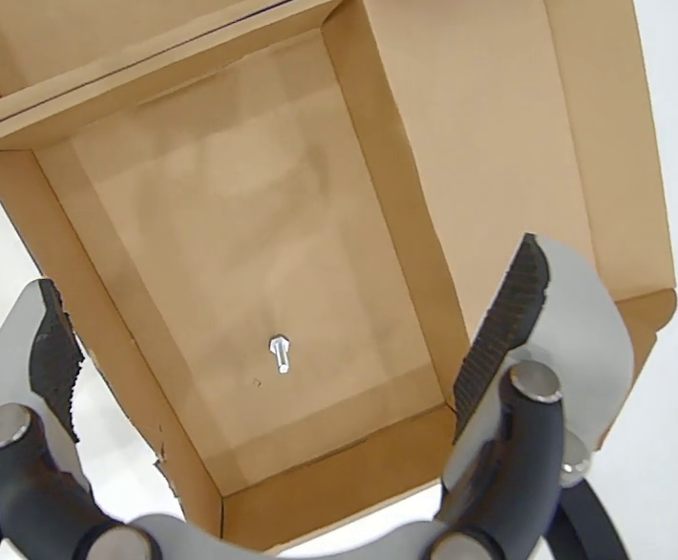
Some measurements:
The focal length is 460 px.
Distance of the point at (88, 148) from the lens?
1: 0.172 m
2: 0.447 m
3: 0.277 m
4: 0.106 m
3
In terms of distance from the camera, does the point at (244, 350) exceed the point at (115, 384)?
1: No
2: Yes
2
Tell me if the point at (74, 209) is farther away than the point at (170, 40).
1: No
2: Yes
2
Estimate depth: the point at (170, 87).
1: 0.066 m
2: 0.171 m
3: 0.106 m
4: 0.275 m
4
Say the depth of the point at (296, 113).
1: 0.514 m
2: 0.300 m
2
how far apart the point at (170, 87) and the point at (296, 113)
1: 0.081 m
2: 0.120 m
1
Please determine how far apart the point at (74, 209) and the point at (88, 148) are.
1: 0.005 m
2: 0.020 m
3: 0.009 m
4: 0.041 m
4
